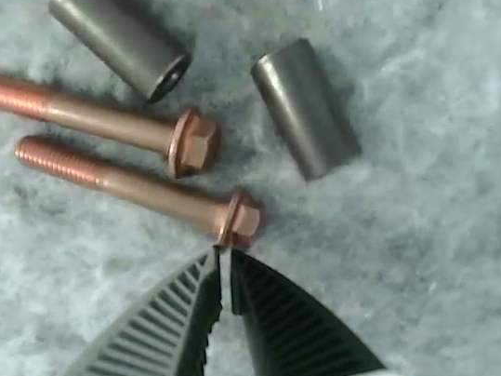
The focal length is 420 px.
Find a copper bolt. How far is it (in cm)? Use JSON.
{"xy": [234, 220], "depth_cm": 12.9}
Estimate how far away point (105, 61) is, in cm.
12.3
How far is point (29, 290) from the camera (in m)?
0.15
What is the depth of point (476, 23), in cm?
11.8
